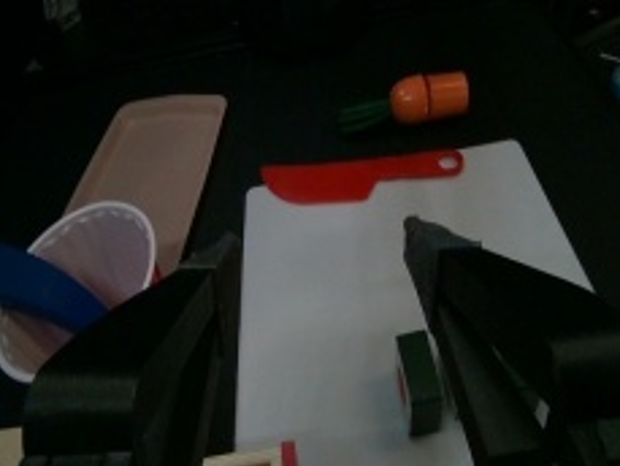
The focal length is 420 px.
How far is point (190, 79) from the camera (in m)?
0.528
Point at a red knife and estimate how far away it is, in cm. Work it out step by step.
Pixel: (358, 174)
Endpoints: (270, 188), (461, 170)
Size in pixels = √((461 − 270)² + (188 − 170)²) = 192 px
Physical size ≈ 17.3 cm
Distance from the camera = focal length × physical size ÷ size in pixels = 420 × 17.3 ÷ 192 = 37.8 cm
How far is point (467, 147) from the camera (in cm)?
39.0
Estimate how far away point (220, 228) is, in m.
0.381
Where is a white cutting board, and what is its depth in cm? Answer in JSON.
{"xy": [337, 234], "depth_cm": 35.4}
